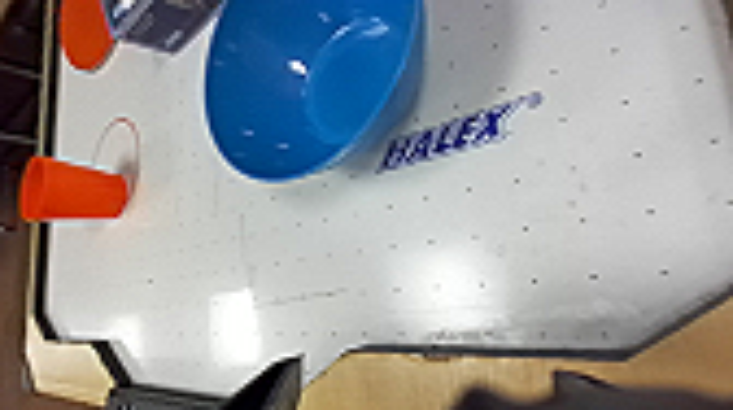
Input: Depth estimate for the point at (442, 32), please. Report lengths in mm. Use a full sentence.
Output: From the viewpoint of this photo, the point at (442, 32) is 234 mm away.
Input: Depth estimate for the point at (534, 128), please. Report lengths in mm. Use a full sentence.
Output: From the viewpoint of this photo, the point at (534, 128) is 198 mm away.
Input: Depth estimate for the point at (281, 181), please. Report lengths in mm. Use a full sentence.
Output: From the viewpoint of this photo, the point at (281, 181) is 227 mm away.
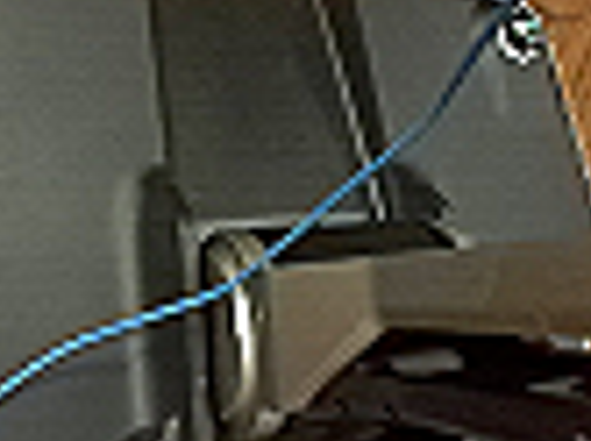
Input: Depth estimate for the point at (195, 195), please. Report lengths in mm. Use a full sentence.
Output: From the viewpoint of this photo, the point at (195, 195) is 485 mm away.
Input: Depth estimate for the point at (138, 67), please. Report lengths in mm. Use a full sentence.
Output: From the viewpoint of this photo, the point at (138, 67) is 456 mm away.
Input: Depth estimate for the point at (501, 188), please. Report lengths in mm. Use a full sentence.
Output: From the viewpoint of this photo, the point at (501, 188) is 591 mm away.
